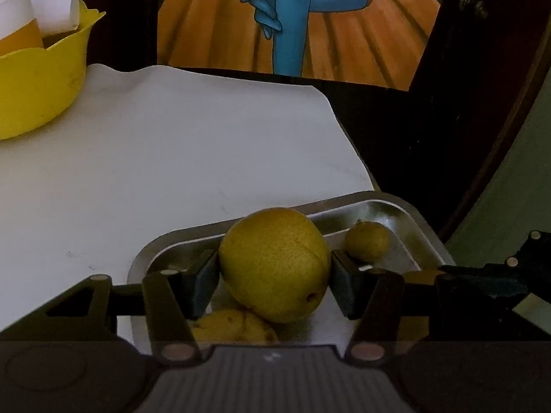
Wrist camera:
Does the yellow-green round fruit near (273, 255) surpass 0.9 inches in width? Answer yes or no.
Yes
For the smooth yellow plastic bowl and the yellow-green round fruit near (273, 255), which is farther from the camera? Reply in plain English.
Comparing the smooth yellow plastic bowl with the yellow-green round fruit near (273, 255), the object at greater depth is the smooth yellow plastic bowl.
